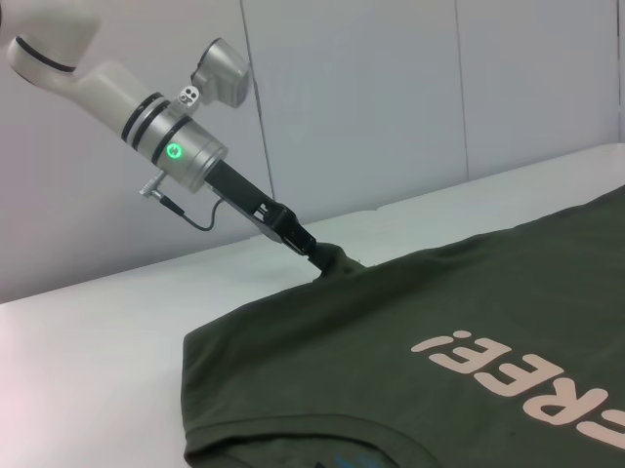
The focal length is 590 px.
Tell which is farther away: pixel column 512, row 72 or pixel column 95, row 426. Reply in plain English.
I'd go with pixel column 512, row 72.
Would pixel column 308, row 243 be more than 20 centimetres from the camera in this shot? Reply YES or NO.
YES
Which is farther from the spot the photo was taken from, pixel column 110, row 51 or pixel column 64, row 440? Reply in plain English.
Looks like pixel column 110, row 51.
